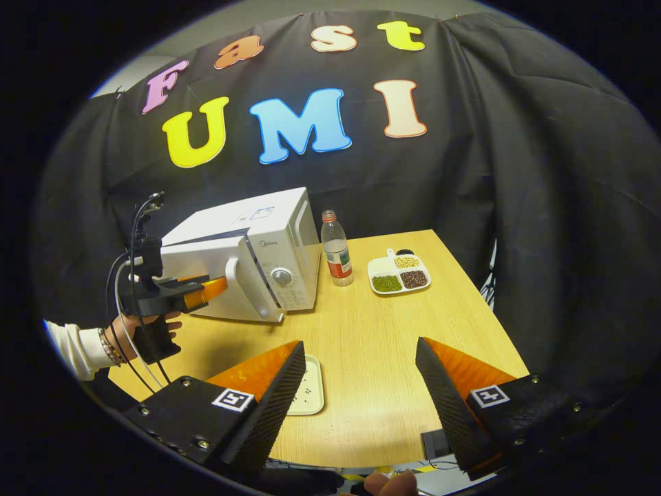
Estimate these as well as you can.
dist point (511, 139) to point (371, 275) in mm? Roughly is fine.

698 mm

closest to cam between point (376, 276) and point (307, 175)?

Point (376, 276)

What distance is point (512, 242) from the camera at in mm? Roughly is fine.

532 mm

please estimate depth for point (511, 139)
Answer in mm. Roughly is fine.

448 mm

